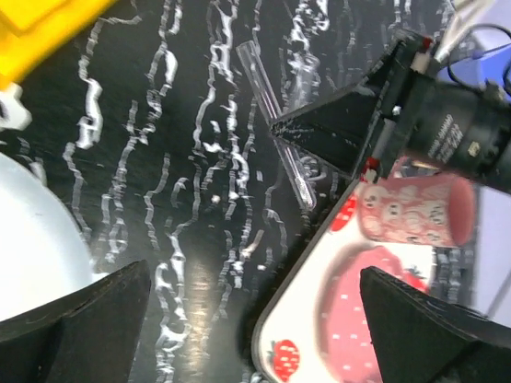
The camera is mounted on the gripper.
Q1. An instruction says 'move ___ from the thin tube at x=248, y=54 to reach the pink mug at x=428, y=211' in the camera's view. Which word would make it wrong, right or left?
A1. Left.

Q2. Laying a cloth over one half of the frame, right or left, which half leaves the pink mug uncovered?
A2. Left.

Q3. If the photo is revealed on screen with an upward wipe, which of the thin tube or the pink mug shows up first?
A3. The pink mug.

